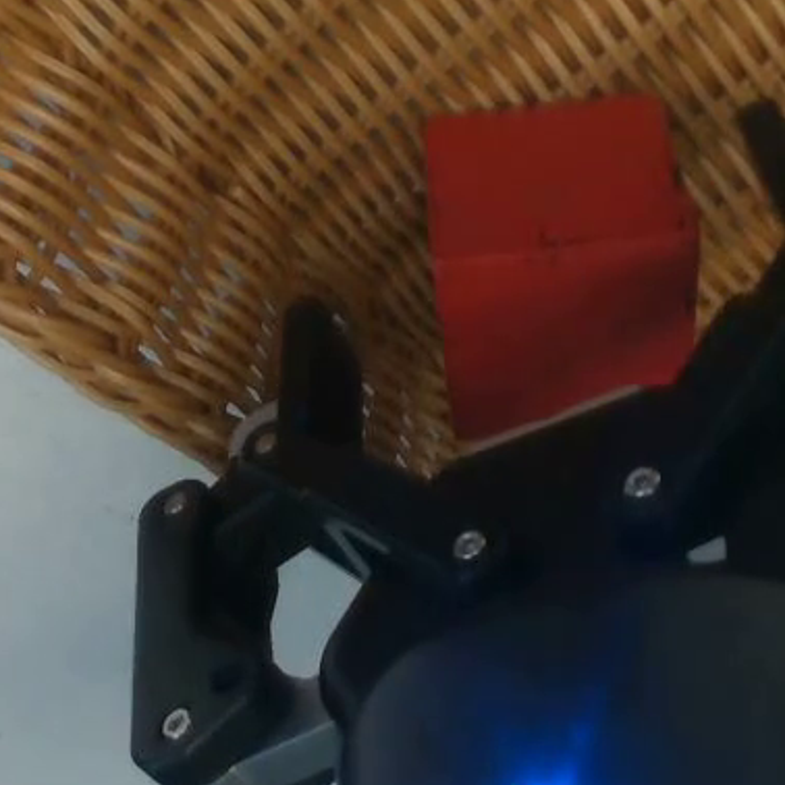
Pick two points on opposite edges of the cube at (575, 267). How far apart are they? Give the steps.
Actual size ≈ 4.9 cm
Edge pixels: (434, 284), (698, 253)
Size in the image = √((698 - 434)² + (284 - 253)²) = 266 px
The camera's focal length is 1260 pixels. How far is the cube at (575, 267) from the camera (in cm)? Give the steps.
Depth = focal length × actual size / size in the image = 1260 × 4.9 / 266 = 23.2 cm
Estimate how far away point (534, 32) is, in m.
0.26
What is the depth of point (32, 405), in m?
0.35
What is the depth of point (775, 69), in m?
0.27
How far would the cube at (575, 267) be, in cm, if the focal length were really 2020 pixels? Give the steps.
Depth = focal length × actual size / size in the image = 2020 × 4.9 / 266 = 37.2 cm
